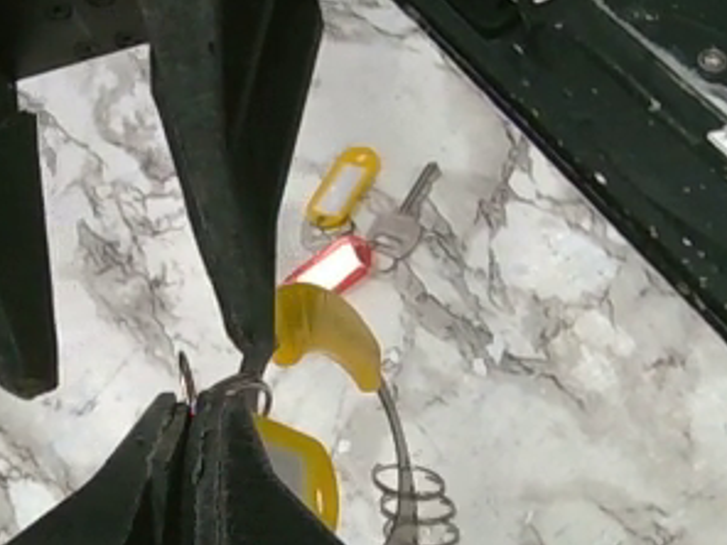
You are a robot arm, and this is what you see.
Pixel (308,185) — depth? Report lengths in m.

Around 0.485 m.

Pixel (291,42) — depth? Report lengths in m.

Around 0.195 m.

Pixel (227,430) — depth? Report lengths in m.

Around 0.121 m.

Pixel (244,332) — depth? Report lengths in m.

Around 0.168 m.

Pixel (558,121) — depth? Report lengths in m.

Around 0.468 m.

